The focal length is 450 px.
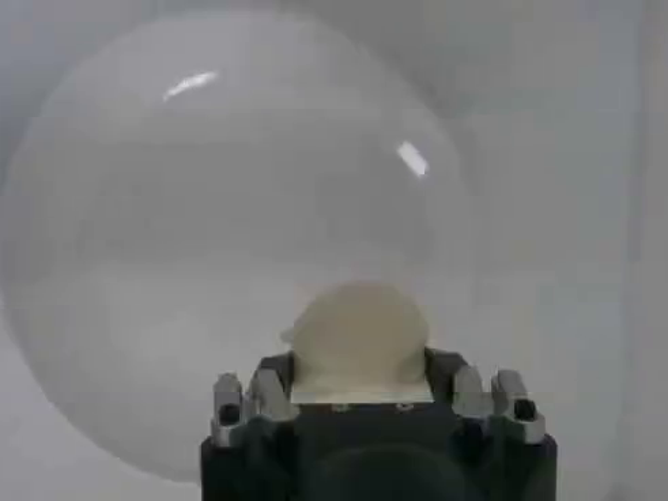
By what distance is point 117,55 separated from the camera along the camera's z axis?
28.1 centimetres

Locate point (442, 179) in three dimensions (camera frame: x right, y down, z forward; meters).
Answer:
(0.088, -0.057, 0.364)

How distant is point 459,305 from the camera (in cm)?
38.2

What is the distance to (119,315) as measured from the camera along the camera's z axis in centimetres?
30.5

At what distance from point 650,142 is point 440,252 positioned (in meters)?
0.259

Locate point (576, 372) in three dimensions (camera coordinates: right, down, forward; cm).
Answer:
(23.9, 12.0, 43.5)

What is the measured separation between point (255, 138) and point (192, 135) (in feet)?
0.138

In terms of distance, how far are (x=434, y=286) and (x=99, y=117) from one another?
269mm

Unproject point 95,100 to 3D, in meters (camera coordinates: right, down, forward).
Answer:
(-0.147, -0.092, 0.280)

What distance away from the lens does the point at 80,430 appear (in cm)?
30.3

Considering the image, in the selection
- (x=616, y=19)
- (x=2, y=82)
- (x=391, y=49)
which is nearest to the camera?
(x=2, y=82)

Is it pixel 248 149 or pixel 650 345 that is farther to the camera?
pixel 650 345

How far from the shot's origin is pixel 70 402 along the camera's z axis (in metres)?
0.300

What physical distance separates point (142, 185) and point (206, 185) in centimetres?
4.1

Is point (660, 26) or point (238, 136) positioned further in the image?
point (660, 26)

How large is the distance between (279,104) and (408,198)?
119mm

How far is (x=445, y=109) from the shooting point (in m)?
0.374

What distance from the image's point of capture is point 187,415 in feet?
1.061

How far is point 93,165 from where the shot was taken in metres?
0.287

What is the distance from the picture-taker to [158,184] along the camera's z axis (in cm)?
30.4

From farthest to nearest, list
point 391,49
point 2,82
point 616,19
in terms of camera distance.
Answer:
point 616,19, point 391,49, point 2,82

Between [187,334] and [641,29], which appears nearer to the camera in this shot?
[187,334]

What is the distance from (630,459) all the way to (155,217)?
0.498m
